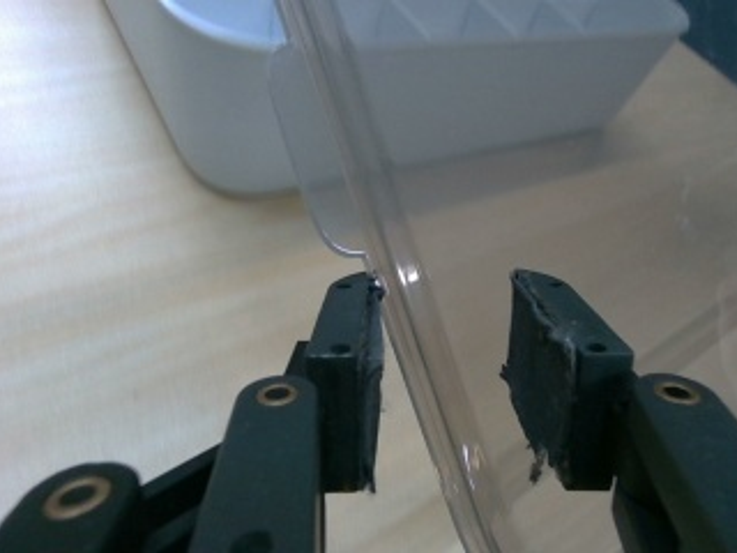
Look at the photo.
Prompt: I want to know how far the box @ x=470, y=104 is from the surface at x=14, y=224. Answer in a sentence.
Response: Taking depth into account, the box @ x=470, y=104 and the surface at x=14, y=224 are 18.4 cm apart.

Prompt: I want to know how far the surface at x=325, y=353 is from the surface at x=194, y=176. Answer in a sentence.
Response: Taking depth into account, the surface at x=325, y=353 and the surface at x=194, y=176 are 17.9 cm apart.

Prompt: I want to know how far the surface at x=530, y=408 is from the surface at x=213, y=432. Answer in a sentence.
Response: Taking depth into account, the surface at x=530, y=408 and the surface at x=213, y=432 are 11.5 cm apart.

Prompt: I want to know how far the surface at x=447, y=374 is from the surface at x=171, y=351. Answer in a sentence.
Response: Taking depth into account, the surface at x=447, y=374 and the surface at x=171, y=351 are 10.3 cm apart.

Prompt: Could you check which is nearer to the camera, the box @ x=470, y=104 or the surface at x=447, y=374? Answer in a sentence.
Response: Of the box @ x=470, y=104 and the surface at x=447, y=374, nearest the camera position is the surface at x=447, y=374.

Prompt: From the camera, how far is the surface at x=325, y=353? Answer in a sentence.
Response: Relative to the camera, the surface at x=325, y=353 sits at a depth of 7.6 cm.

